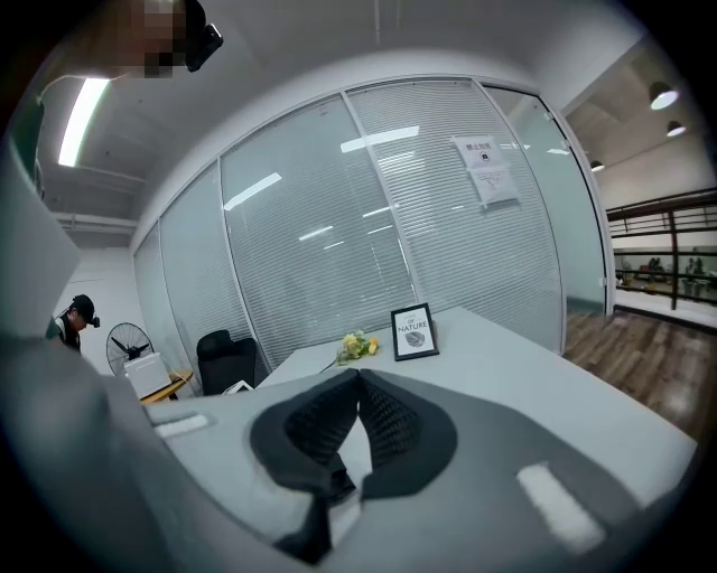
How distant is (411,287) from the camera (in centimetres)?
89.8

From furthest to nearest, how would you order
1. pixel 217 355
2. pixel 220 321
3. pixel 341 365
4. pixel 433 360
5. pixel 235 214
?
1. pixel 220 321
2. pixel 235 214
3. pixel 217 355
4. pixel 341 365
5. pixel 433 360

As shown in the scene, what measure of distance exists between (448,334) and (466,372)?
25.1 centimetres

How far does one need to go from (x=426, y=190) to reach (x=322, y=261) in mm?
716

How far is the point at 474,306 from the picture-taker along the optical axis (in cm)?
86.0

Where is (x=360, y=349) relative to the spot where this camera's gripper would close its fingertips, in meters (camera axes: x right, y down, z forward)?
(0.014, 0.204, 0.553)

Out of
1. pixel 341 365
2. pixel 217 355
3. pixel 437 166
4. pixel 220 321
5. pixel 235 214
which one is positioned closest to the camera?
pixel 341 365

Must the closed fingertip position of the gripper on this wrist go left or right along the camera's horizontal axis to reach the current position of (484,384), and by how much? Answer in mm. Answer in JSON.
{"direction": "right", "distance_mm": 297}

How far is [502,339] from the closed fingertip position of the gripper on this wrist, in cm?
56.8

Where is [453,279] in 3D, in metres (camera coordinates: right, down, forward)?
(0.523, -0.039, 0.865)

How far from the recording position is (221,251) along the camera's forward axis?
40.34 inches

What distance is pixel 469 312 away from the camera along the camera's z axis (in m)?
0.720

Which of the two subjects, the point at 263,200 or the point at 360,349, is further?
the point at 263,200

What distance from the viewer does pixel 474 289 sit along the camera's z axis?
0.853 m

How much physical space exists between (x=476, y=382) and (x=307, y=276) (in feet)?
2.979

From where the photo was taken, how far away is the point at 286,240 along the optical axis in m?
0.959

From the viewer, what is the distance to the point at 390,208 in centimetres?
87.0

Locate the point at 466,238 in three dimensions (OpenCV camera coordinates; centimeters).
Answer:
(60.5, -26.6, 83.7)

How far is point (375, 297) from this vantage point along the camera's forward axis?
0.927m

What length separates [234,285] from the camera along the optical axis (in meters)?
1.031

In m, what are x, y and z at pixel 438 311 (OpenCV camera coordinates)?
(0.448, 0.143, 0.890)

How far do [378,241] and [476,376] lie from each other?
29.58 inches

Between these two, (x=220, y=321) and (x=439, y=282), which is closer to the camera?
(x=439, y=282)

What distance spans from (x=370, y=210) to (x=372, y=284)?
0.410 meters

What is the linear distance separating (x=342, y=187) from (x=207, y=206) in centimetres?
112.6

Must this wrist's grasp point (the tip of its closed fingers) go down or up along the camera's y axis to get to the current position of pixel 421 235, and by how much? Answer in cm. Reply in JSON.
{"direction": "up", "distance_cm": 32.9}

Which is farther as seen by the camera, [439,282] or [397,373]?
[439,282]
